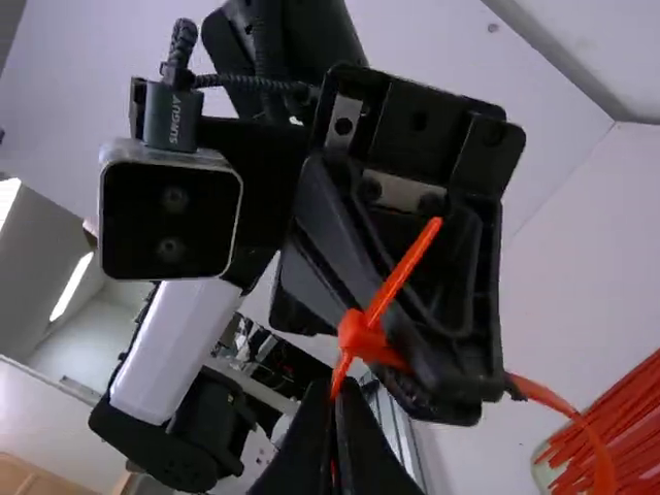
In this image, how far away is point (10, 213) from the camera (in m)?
3.196

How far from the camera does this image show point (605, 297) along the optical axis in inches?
22.40

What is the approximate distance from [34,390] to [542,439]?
14.252 ft

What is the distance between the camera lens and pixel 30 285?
3703mm

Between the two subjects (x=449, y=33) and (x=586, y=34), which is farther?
(x=449, y=33)

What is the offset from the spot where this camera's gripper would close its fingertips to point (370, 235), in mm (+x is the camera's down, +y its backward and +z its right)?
(-39, -9, 9)

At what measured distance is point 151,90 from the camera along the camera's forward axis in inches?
4.61

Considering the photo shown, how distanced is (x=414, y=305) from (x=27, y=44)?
903 millimetres

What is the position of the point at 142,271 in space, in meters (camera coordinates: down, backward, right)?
(0.006, -0.130, -0.061)

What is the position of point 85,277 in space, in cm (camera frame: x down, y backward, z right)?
(29.5, -461.8, -283.3)

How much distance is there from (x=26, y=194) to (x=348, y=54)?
393.0cm

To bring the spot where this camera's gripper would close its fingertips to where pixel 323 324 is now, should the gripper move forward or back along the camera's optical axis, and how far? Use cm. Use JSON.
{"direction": "forward", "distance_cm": 6.3}

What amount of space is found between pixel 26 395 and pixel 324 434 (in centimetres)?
456.8

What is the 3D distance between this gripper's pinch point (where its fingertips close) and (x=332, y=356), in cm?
88.3

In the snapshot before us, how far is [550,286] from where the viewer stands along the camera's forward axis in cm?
67.3

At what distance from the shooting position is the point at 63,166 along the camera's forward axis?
0.783 meters

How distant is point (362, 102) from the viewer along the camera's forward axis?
0.131 m

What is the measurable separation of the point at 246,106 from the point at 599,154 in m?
0.785

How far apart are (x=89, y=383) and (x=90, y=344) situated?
475mm

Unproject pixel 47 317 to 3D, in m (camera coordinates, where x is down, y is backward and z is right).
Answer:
(0.661, -4.085, -2.891)

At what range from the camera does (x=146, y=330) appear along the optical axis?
0.295 meters

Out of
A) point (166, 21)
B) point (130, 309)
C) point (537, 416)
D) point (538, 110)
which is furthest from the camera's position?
point (130, 309)

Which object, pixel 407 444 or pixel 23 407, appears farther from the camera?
pixel 23 407

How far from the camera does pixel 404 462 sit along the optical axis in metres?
0.678

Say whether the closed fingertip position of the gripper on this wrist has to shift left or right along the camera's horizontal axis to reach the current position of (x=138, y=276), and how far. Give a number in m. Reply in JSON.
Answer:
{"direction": "left", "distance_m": 0.063}

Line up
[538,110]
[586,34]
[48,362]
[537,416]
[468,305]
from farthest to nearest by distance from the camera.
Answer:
[48,362], [538,110], [586,34], [537,416], [468,305]

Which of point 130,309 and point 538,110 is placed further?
point 130,309
